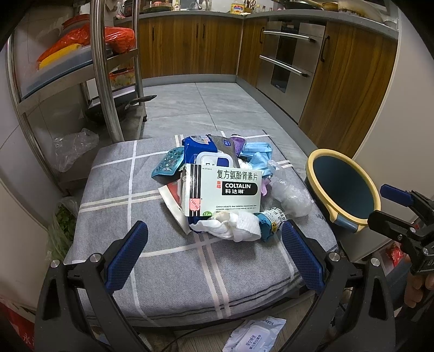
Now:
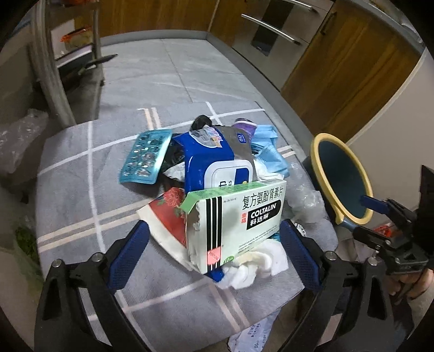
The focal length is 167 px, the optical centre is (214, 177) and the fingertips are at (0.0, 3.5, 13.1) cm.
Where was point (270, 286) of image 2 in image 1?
[253, 264]
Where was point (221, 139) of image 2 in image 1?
[209, 140]
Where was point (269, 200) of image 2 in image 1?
[243, 180]
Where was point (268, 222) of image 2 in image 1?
[244, 198]
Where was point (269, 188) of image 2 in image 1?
[242, 170]
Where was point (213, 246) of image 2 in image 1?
[194, 196]
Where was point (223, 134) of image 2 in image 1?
[212, 138]
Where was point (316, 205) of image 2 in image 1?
[300, 198]
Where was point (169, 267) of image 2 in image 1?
[171, 230]
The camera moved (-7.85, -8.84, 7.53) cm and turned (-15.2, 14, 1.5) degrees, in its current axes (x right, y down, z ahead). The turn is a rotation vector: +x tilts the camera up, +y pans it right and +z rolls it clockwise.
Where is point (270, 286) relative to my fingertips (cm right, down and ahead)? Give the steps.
Same point in image 1: (253, 264)
Lens distortion: too large to triangulate
Depth ≈ 19.5 cm
Right of the camera ≈ 8.0 cm
Down from the camera ≈ 15.7 cm
Offset = (right, down, depth) - fingertips = (8.0, 15.7, 19.5) - (0.0, 3.5, 13.1) = (8.0, 12.2, 6.4) cm
If I closed now, would that point be between the fingertips? no
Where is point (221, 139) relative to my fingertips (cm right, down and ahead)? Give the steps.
Same point in image 1: (209, 140)
Lens distortion: small
Corrected for the turn = (209, 140) rotated by (15.2, -14, -1.5) degrees = (162, 87)
Disparity in x = 162 - 221 = -59 px
Pixels from centre = 162 - 214 = -52 px
Depth = (focal length · move right - pixels from centre · move ahead) / disparity = (167 · (-7.85) - (-52) · 7.53) / (-59) = (-1310.95 - (-391.56)) / (-59) = -919.39 / (-59) = 15.6 cm
Right of the camera = (x - centre x) · depth / focal length = (221 - 214) · 15.6 / 167 = 0.7 cm
Down from the camera = (y - centre y) · depth / focal length = (139 - 177) · 15.6 / 167 = -3.5 cm
Offset = (right, down, depth) - fingertips = (0.7, -3.5, 15.6) - (0.0, 3.5, 13.1) = (0.7, -7.0, 2.5) cm
If I closed now, would that point be between the fingertips? no
